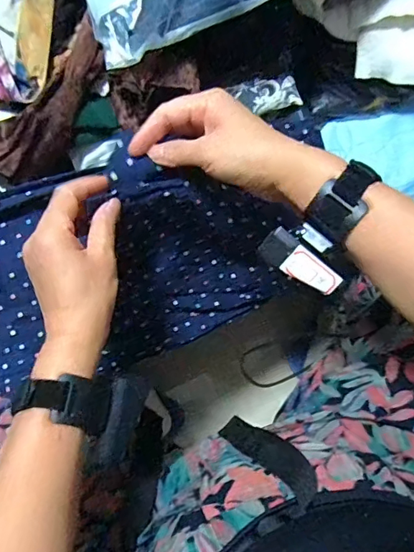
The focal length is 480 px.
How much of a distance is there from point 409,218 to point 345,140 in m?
0.263

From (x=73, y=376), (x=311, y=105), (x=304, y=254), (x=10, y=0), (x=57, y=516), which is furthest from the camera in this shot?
(x=311, y=105)

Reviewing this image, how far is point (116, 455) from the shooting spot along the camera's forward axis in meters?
0.470

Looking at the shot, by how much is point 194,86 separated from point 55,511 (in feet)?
1.304

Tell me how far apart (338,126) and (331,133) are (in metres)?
0.013

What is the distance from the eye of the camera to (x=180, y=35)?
0.452 m

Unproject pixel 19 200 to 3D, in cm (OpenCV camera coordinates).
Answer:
(-20.0, -8.0, 51.0)

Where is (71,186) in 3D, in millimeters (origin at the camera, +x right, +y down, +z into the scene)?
(-109, -71, 388)

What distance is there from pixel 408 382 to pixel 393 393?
0.061 feet

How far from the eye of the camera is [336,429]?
512 mm

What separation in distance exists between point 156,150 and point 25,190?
17.6cm

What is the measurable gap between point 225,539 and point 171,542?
0.167 ft

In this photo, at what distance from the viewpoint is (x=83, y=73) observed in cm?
47.7

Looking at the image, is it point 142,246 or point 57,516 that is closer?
point 57,516

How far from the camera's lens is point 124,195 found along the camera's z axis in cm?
42.6

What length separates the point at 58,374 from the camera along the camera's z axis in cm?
33.9

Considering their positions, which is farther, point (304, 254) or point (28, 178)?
point (28, 178)

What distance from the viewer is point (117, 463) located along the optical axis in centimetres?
46.6

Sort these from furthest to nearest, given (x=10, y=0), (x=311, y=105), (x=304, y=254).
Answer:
1. (x=311, y=105)
2. (x=10, y=0)
3. (x=304, y=254)

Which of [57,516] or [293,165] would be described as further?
[293,165]

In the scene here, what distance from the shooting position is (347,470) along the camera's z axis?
1.257 feet

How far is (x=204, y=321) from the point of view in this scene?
589 millimetres

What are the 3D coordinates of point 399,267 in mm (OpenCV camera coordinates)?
(133, -5, 344)
